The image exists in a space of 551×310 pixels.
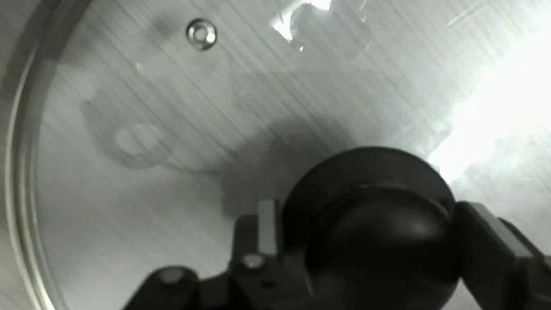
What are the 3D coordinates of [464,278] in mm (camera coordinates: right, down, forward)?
(59, 39, 160)

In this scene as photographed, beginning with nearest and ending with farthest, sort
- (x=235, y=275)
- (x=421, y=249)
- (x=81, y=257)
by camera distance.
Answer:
(x=235, y=275) < (x=421, y=249) < (x=81, y=257)

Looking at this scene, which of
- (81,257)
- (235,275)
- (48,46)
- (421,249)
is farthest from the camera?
(81,257)

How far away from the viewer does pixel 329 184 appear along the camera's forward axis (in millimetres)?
166

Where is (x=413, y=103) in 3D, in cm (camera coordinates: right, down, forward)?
(5.2, -1.9, 19.6)

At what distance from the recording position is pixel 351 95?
0.638 feet

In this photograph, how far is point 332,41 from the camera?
0.622 ft

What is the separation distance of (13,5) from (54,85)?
3.0 centimetres

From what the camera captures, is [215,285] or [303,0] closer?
[215,285]

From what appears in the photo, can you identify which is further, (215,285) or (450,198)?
(450,198)

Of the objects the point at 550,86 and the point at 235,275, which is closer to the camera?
the point at 235,275

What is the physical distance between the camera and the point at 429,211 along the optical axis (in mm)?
155

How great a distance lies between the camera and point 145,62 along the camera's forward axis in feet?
0.617

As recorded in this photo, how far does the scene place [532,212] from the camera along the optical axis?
209mm

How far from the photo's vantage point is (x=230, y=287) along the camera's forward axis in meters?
0.120

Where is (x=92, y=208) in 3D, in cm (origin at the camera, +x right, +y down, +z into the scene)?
(-7.2, 2.1, 20.0)

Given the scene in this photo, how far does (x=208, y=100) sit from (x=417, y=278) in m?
0.097

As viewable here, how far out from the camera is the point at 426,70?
19.3 cm

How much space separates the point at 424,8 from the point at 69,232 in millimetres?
159

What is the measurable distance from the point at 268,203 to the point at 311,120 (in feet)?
0.165

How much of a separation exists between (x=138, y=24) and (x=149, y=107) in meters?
0.029

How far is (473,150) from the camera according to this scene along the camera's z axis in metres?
0.202
